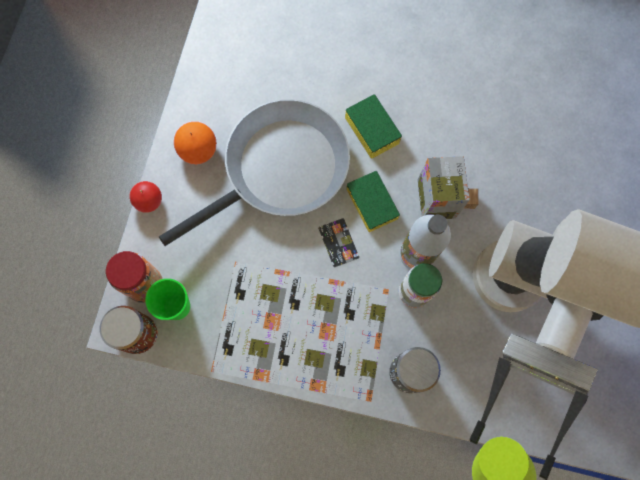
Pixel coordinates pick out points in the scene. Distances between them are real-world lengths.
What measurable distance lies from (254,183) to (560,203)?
603 mm

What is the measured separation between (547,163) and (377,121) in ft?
1.154

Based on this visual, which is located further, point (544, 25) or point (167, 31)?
point (167, 31)

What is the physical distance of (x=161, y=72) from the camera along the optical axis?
7.151ft

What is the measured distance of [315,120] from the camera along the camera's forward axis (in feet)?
4.192

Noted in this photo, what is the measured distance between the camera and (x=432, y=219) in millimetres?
1028

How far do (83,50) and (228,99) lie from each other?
114.5cm

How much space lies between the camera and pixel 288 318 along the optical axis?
1.196 meters

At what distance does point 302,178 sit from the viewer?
49.70 inches

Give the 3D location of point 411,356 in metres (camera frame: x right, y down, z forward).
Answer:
(0.153, 0.195, 1.073)

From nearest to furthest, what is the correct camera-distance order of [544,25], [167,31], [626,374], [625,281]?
[625,281] → [626,374] → [544,25] → [167,31]

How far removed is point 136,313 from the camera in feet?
3.562

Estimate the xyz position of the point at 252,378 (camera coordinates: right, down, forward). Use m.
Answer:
(-0.123, 0.252, 1.168)

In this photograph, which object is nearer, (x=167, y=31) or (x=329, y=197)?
(x=329, y=197)

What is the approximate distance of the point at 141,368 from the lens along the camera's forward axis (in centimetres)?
193.0

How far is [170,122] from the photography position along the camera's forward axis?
1.293 m

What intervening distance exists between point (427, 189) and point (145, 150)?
48.27 inches

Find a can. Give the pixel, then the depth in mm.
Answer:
(415, 370), 1067 mm
